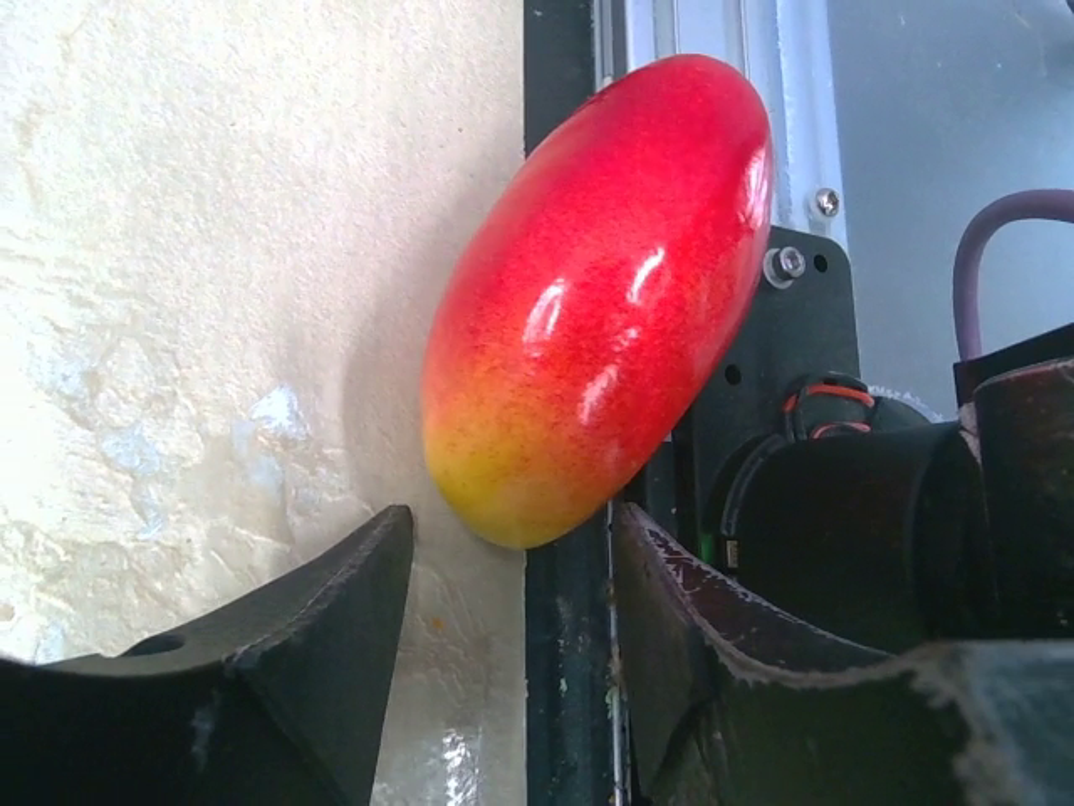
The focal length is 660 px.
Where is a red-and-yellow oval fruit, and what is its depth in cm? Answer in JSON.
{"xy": [601, 286], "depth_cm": 11.8}
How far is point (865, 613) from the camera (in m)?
0.134
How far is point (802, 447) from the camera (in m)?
0.173
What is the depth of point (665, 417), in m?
0.129
